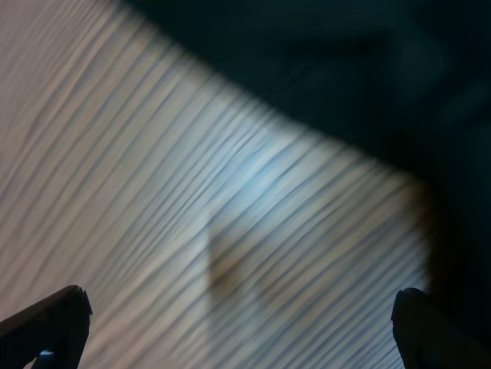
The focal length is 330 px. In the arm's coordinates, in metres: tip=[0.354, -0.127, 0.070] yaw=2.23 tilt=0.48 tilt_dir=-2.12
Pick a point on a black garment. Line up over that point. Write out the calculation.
Black garment: at (431, 80)
Where the gripper would land: (268, 253)
Error right in the picture ≈ 0.077 m
Error up in the picture ≈ 0.086 m
Picture right, in the arm's axes = (cos(yaw), sin(yaw)) = (cos(2.23), sin(2.23)) = (-0.612, 0.790)
Picture up, in the arm's axes = (-sin(yaw), cos(yaw)) = (-0.790, -0.612)
Move = error right × picture right + error up × picture up = 0.077 × (-0.612, 0.790) + 0.086 × (-0.790, -0.612) = (-0.115, 0.008) m
Target = tip + move = (0.354, -0.127) + (-0.115, 0.008) = (0.239, -0.119) m
Distance to move = √((-0.115)² + 0.008²) = 0.115 m
Lined up before the move (within 0.02 m)? 0.115 ≥ 0.02, so no
